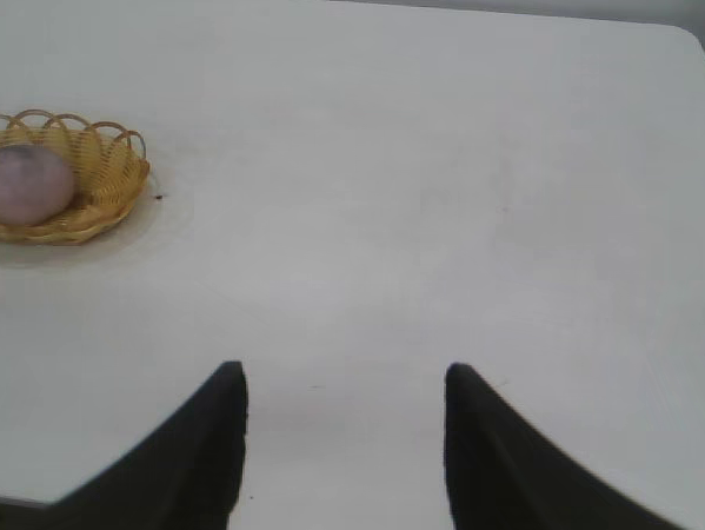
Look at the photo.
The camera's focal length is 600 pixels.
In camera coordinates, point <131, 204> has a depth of 17 in.
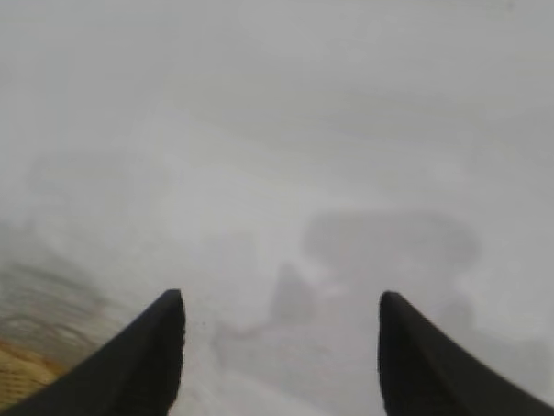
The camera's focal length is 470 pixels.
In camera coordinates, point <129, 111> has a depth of 13 in.
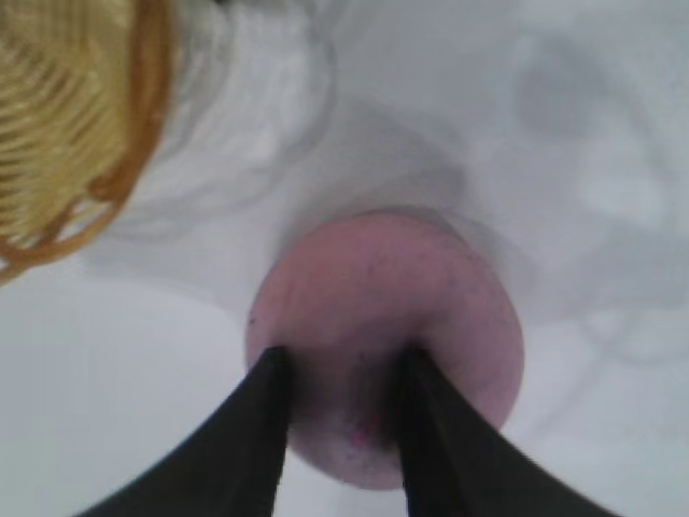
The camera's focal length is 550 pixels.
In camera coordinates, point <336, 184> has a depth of 6 in.
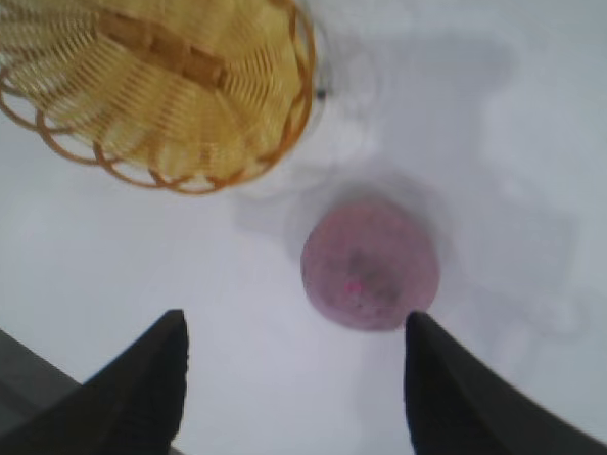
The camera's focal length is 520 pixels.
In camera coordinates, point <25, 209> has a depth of 13 in.
